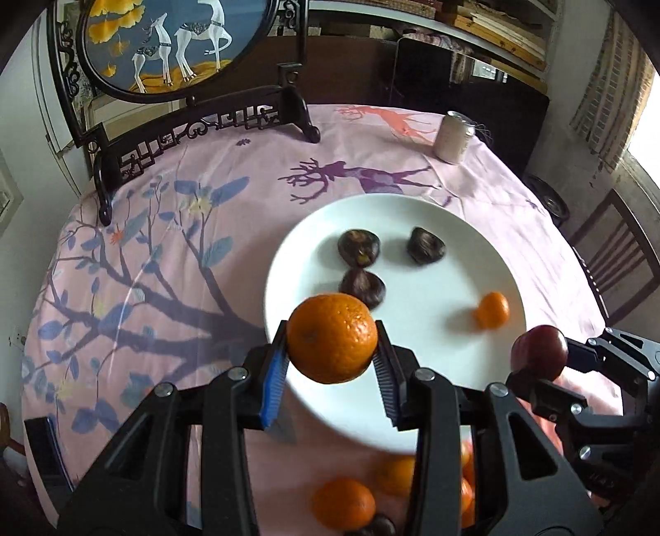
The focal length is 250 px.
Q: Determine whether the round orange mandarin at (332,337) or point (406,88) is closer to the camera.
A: round orange mandarin at (332,337)
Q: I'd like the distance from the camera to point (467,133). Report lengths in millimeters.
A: 351
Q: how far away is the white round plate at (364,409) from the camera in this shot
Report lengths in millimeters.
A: 167
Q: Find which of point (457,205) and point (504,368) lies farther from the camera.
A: point (457,205)
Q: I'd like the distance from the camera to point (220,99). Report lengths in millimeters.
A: 314
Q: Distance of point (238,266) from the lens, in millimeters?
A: 243
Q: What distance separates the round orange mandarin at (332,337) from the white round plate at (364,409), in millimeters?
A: 114
